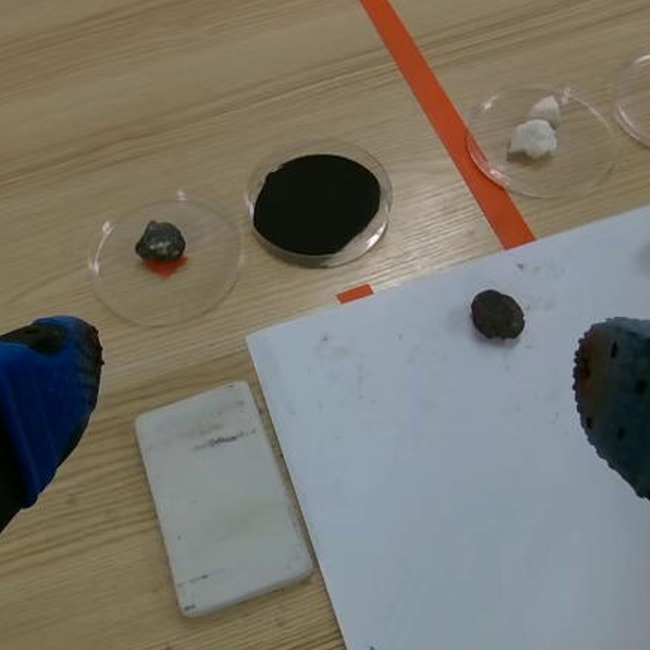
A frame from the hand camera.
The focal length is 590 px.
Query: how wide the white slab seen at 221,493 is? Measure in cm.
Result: 6cm
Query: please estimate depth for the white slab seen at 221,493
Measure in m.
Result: 0.29m
